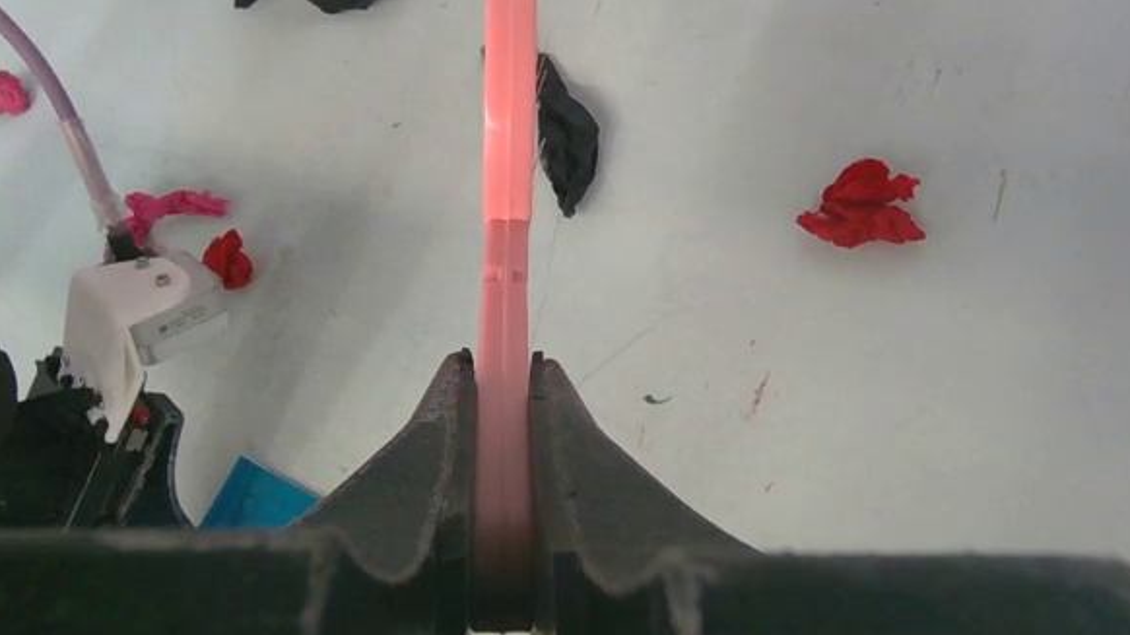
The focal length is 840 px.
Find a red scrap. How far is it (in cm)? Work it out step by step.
Location: (859, 218)
Edges: (855, 162), (862, 243)
Apparent size = √((862 − 855)² + (243 − 162)²) = 81 px
Physical size ≈ 3.9 cm
Depth = focal length × physical size / apparent size = 840 × 3.9 / 81 = 40.4 cm
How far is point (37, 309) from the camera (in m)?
0.55
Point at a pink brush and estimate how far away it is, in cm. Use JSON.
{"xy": [503, 525], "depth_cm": 10.9}
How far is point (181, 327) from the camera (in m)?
0.34
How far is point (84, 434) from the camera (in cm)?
33.1
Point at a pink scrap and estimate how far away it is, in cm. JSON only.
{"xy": [6, 101], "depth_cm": 63.5}
